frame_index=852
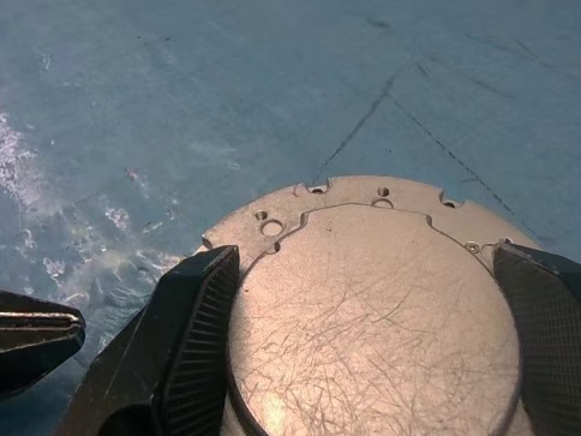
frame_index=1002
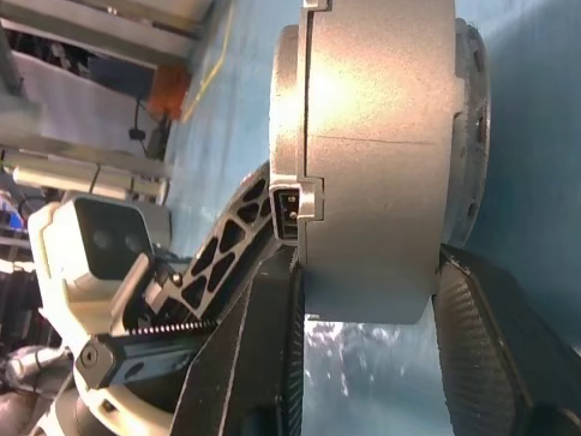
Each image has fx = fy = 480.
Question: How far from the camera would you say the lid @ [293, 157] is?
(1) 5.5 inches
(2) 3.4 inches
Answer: (2)

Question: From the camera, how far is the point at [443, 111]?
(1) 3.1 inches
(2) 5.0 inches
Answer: (1)

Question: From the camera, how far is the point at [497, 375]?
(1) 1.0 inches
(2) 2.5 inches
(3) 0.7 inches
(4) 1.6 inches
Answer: (2)

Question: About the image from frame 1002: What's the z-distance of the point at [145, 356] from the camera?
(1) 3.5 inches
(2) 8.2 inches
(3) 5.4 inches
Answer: (3)

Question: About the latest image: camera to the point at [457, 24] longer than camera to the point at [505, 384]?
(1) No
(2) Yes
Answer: (2)

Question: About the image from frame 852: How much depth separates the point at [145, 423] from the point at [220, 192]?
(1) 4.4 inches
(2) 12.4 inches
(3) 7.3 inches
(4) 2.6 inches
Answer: (1)

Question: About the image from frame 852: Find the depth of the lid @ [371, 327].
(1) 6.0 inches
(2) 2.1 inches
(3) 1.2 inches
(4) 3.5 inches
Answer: (4)

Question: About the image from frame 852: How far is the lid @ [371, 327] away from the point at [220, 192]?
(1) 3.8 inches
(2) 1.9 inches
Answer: (1)

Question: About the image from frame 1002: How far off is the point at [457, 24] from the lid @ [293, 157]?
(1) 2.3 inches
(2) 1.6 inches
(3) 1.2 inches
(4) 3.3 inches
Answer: (2)

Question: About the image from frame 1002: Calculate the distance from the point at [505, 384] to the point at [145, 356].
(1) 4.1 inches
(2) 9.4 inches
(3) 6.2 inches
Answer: (1)

